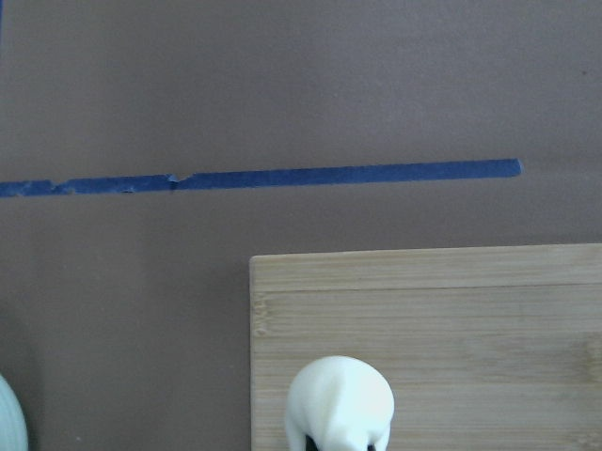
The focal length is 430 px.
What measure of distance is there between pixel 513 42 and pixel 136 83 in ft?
0.745

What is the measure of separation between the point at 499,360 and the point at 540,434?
1.50 inches

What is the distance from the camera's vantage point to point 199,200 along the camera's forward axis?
259 mm

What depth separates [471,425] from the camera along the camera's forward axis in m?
0.209

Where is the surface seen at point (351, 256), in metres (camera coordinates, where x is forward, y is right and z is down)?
(0.228, 0.026, 0.017)

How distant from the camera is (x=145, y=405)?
24.7 cm

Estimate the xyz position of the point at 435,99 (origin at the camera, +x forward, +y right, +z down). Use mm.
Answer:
(250, 77, -72)

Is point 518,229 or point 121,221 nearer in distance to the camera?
point 518,229

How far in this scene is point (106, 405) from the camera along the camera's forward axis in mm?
250

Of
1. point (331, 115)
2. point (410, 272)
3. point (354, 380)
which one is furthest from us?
point (331, 115)

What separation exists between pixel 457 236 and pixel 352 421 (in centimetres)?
12.9

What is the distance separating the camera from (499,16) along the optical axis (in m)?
0.252

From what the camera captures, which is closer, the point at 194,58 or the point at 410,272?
the point at 410,272

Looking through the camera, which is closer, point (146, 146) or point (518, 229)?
point (518, 229)

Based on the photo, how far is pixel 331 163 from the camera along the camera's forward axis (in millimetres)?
253

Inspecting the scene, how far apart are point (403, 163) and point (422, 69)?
0.057 meters

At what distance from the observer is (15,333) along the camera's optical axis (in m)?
0.262

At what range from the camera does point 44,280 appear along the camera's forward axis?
264 mm

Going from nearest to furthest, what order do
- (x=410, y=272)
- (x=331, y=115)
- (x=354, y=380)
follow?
1. (x=354, y=380)
2. (x=410, y=272)
3. (x=331, y=115)

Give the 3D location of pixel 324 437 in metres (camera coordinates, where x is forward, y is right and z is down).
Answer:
(0.143, 0.007, 0.070)

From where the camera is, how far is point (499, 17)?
9.93 inches

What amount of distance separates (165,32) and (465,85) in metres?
0.187

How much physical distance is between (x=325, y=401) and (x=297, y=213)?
0.394 feet
